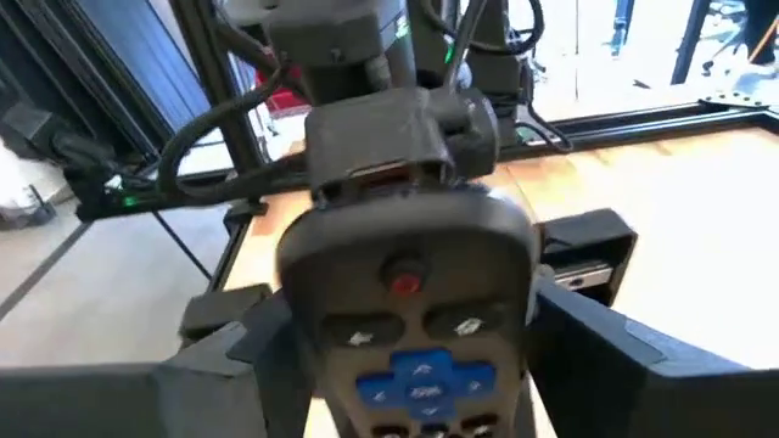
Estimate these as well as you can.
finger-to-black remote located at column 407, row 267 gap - 47 mm
